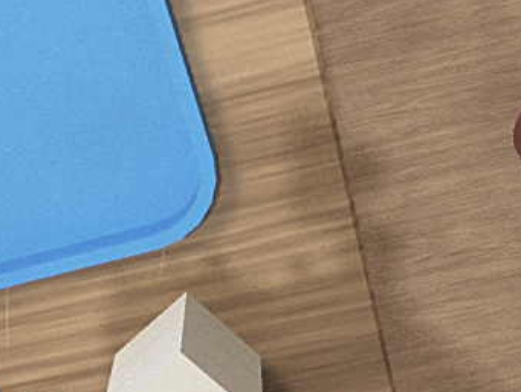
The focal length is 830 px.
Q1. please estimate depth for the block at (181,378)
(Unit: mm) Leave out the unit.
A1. 287

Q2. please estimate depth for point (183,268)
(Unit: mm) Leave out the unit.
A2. 317

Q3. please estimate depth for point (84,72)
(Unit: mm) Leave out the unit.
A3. 282

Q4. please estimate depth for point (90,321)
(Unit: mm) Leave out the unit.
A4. 325

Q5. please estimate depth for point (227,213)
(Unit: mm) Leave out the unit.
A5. 308

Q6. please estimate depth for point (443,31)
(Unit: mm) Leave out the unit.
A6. 912

